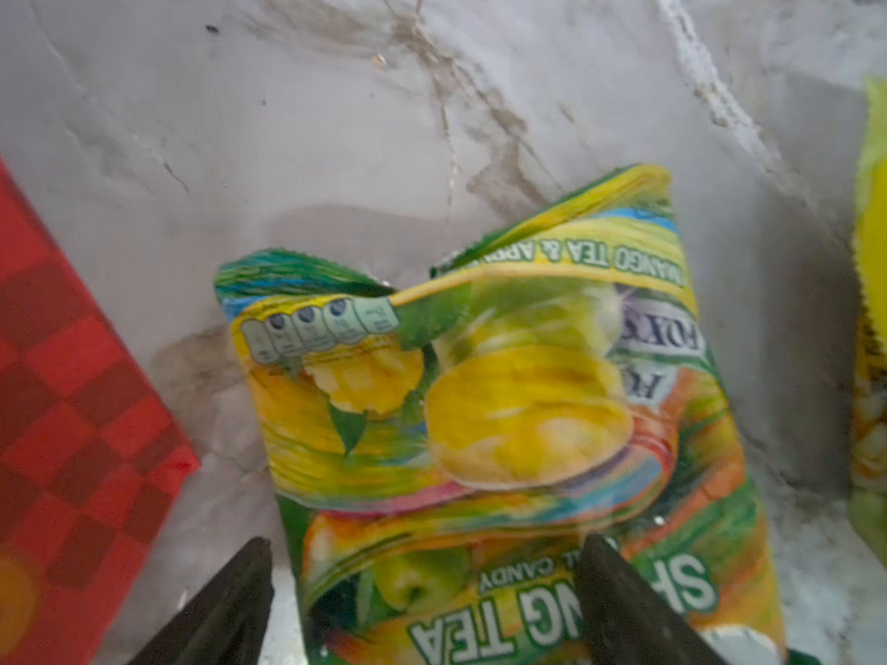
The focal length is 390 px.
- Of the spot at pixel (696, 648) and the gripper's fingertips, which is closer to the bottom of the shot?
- the spot at pixel (696, 648)
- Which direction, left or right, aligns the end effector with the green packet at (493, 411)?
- right
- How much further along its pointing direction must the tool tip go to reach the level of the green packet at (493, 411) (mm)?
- ~14mm
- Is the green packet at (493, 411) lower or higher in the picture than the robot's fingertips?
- higher
